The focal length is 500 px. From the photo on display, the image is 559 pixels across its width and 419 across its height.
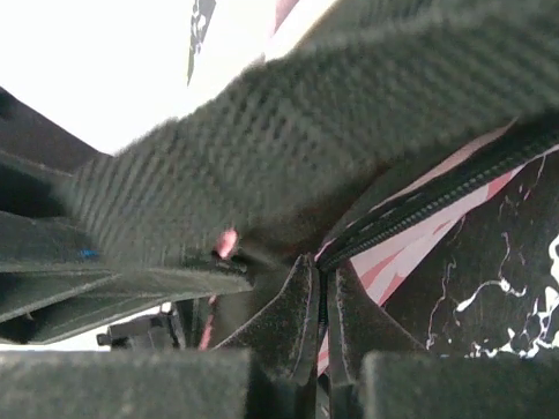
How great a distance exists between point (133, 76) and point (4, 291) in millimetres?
582

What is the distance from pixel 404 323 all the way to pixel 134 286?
0.727ft

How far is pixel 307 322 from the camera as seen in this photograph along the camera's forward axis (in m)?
0.093

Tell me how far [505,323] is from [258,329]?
215mm

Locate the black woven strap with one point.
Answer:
[360, 114]

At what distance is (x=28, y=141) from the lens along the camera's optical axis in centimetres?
13.8

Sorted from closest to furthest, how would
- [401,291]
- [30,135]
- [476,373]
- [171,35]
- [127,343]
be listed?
[476,373] → [30,135] → [401,291] → [127,343] → [171,35]

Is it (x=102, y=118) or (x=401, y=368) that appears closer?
(x=401, y=368)

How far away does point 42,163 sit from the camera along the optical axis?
13.8 cm

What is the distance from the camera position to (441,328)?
0.300 m

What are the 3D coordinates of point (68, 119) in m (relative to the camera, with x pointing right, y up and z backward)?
(-0.273, 0.118, -0.679)

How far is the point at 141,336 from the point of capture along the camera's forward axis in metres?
0.472

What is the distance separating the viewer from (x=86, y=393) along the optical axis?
34 mm

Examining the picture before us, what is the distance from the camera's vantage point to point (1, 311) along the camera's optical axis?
0.153 metres

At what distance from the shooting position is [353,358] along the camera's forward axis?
74 millimetres

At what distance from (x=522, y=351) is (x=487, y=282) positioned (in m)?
0.040

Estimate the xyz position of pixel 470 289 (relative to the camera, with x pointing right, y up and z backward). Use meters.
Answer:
(0.110, -0.046, -0.278)

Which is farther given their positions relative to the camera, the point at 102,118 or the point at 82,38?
the point at 102,118
